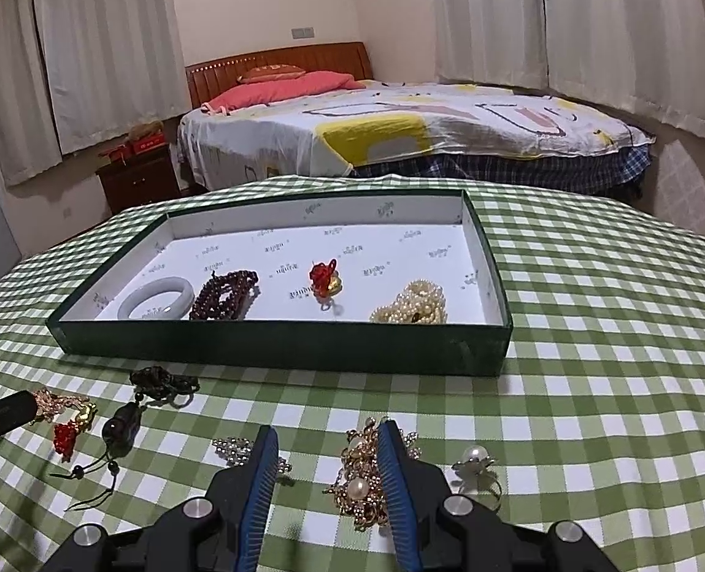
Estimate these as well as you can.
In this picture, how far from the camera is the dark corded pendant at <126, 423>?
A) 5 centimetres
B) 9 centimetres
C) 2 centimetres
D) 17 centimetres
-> D)
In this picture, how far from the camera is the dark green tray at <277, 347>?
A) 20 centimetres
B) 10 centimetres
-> A)
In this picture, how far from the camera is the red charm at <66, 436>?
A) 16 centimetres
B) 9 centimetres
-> A)
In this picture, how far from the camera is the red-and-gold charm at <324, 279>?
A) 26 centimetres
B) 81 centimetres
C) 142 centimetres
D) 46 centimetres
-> A)
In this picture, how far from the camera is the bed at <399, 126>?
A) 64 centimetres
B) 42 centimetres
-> A)
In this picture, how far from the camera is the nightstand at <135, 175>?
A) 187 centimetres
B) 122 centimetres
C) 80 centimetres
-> A)
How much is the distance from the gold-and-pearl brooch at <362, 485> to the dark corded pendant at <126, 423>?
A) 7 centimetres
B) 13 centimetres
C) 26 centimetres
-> B)
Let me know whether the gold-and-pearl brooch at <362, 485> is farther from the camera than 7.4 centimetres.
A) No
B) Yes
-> B)
